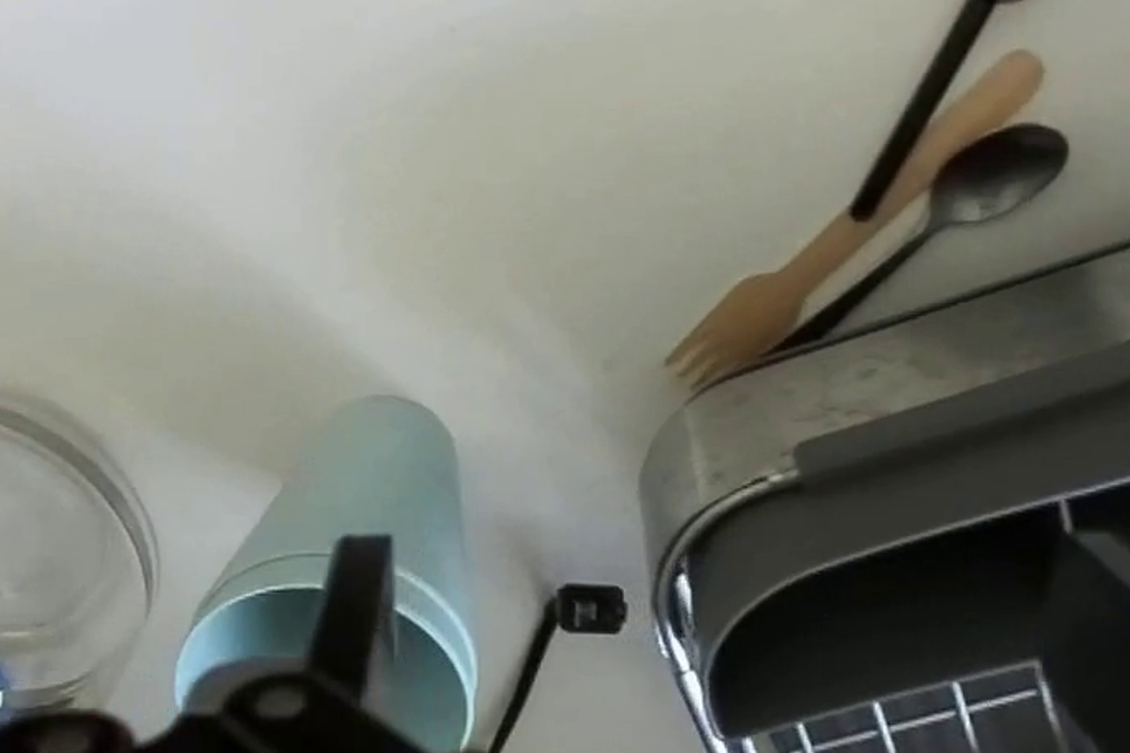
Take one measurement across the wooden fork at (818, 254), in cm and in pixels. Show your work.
True span ~ 15.5 cm
Edge pixels: (688, 379), (1029, 53)
Apparent span = sqrt((1029 - 688)**2 + (379 - 53)**2) = 472 px
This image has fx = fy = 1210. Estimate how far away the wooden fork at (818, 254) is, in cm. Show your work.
Distance = focal length * true span / apparent span = 1210 * 15.5 / 472 = 39.7 cm
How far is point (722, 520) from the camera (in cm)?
34.3
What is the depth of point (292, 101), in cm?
41.0
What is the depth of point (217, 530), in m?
0.499
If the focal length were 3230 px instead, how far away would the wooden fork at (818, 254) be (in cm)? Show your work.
Distance = focal length * true span / apparent span = 3230 * 15.5 / 472 = 106.1 cm
